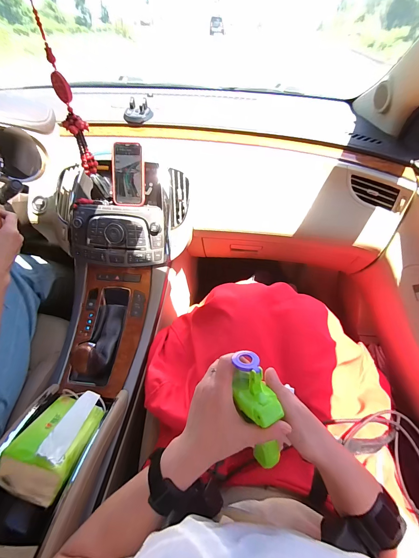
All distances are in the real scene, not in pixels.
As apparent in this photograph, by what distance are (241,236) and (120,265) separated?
342mm

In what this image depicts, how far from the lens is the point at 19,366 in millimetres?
661

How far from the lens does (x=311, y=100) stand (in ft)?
2.82

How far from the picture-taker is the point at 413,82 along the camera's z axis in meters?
0.53

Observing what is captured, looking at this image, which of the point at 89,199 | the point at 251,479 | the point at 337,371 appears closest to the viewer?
the point at 251,479

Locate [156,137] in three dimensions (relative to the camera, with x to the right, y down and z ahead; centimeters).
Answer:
(-14.1, -37.6, 66.6)

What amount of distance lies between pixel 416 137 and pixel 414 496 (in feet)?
2.49

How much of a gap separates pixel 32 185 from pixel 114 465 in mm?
711

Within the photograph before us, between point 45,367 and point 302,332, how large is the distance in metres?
0.63

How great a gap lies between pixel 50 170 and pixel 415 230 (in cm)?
92.1

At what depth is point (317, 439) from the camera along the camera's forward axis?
1.021 feet

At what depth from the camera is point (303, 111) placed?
2.594ft

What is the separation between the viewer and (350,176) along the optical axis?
616 mm

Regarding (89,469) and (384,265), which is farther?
(384,265)

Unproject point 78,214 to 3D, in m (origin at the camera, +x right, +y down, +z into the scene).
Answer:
(-0.334, -0.166, 0.651)

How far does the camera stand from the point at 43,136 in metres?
0.66

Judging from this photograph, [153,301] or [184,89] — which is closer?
[153,301]

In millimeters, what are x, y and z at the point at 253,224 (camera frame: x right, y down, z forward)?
(119, -148, 682)

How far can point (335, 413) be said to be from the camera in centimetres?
44.7

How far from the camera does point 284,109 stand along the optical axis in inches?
31.90

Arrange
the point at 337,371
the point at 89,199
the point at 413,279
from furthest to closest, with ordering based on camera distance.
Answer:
the point at 89,199 → the point at 413,279 → the point at 337,371

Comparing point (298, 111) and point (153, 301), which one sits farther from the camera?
point (298, 111)

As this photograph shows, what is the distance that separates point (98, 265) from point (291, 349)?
516mm
